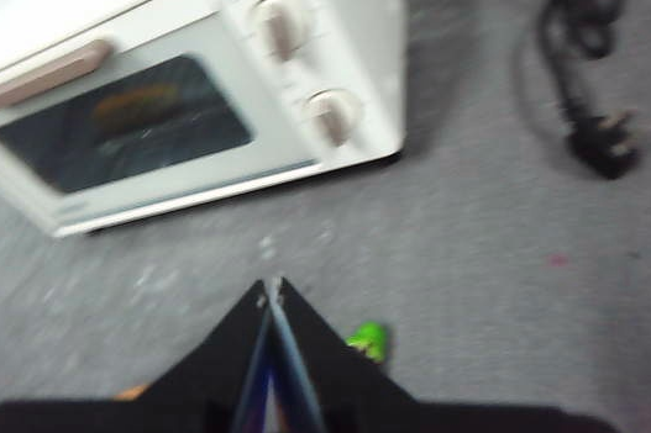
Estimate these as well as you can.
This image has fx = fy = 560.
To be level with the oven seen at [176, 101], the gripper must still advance 11.2 in.
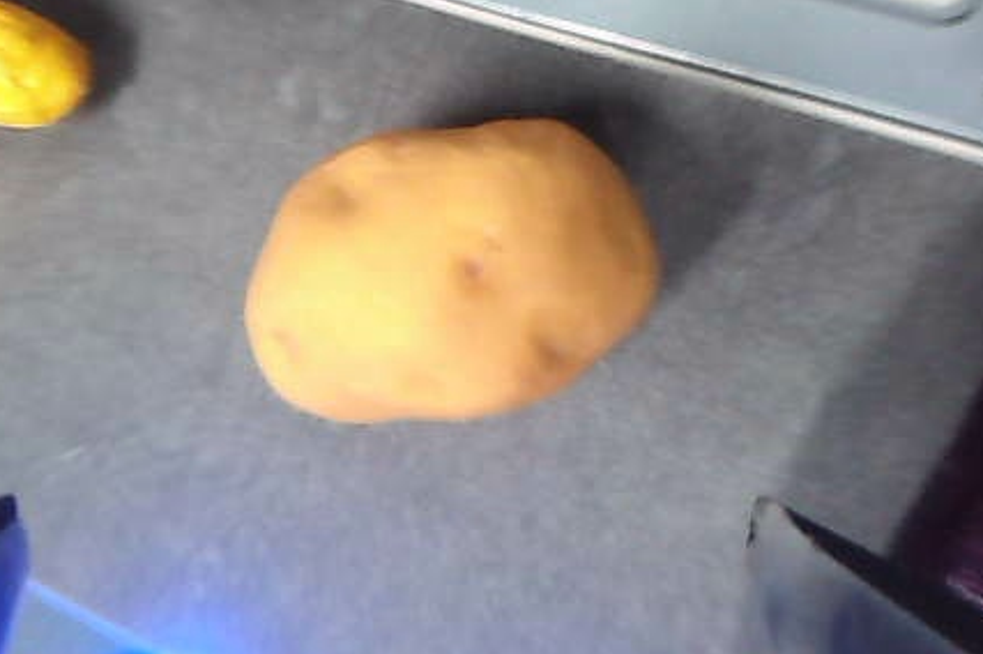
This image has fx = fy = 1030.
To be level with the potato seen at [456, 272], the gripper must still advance 2.9 in.
